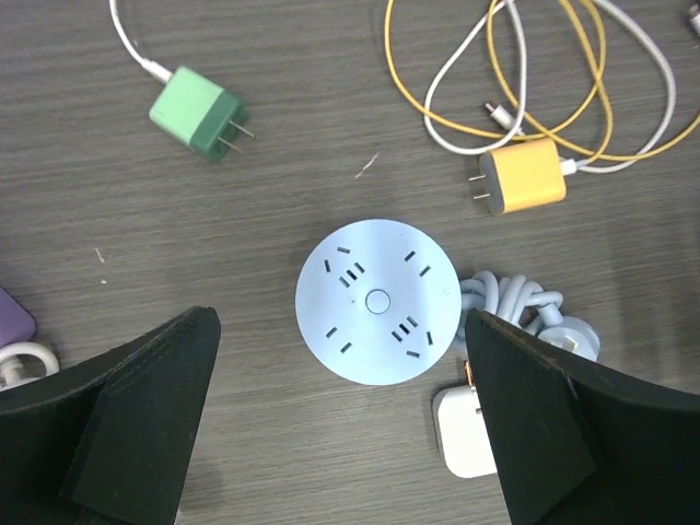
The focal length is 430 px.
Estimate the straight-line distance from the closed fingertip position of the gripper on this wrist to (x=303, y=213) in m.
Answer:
0.15

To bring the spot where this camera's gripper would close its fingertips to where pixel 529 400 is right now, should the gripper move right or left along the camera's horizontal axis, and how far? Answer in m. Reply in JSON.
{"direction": "right", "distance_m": 0.045}

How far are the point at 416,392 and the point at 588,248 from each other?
0.16 meters

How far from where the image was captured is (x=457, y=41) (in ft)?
0.98

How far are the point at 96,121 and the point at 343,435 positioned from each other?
266 millimetres

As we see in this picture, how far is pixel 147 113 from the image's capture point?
28.4cm

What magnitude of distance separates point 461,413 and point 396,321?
0.08m

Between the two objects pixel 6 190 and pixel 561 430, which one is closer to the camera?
pixel 561 430

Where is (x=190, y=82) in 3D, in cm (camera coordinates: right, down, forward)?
(-9.8, -11.2, 26.1)

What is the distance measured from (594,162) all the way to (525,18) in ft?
0.37

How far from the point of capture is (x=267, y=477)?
0.927ft

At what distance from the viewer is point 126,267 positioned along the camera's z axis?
0.28 metres

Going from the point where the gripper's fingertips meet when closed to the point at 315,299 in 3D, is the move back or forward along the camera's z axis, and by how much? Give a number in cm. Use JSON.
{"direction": "forward", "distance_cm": 11.0}

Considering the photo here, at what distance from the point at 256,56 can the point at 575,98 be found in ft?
0.74

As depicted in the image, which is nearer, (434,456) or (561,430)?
(561,430)

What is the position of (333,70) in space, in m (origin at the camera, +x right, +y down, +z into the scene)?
(-0.012, -0.133, 0.292)

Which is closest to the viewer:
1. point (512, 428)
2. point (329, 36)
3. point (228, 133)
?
point (512, 428)

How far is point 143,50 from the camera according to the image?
11.23 inches

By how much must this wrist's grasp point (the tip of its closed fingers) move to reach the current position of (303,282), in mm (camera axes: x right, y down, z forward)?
(-25, -7, 110)

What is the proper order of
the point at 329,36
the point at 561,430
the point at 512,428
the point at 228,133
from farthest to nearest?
the point at 329,36 > the point at 228,133 > the point at 512,428 > the point at 561,430

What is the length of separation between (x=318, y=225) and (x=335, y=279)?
47 mm

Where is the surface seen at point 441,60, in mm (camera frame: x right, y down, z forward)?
(63, -142, 297)

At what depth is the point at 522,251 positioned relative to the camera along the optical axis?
29.6cm

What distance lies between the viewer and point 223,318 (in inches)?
11.17

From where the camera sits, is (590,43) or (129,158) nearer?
(129,158)

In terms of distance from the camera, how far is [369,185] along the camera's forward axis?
0.957 ft

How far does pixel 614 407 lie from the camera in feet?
0.23
